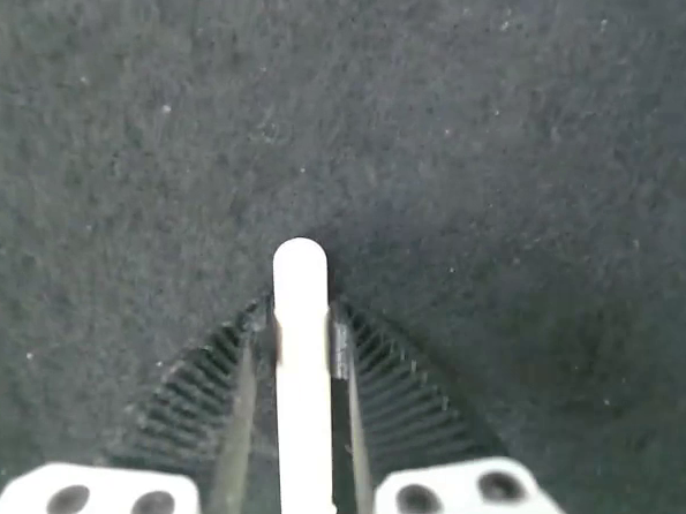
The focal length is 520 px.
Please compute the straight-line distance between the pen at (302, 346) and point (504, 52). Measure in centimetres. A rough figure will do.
8 centimetres

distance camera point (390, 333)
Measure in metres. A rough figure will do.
0.11 metres

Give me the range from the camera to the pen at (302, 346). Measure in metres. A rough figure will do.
0.12 metres

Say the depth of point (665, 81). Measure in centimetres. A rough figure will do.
11 centimetres

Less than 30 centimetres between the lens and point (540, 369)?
Yep

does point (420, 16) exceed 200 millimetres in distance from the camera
Nope

